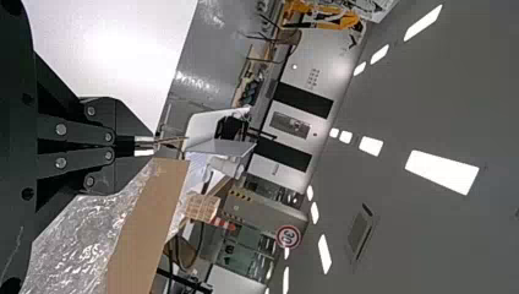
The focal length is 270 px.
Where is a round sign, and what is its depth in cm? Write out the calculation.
Position in the image: (289, 234)
Edge pixels: (277, 237), (300, 237)
Apparent size = 300 − 277 = 23 px
Physical size ≈ 43.4 cm
Depth = focal length × physical size ÷ apparent size = 270 × 43.4 ÷ 23 = 509.5 cm
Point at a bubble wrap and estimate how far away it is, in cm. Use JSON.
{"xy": [75, 245], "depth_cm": 43.3}
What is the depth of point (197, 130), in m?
1.146
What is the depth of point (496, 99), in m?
2.413
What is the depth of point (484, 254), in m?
1.928
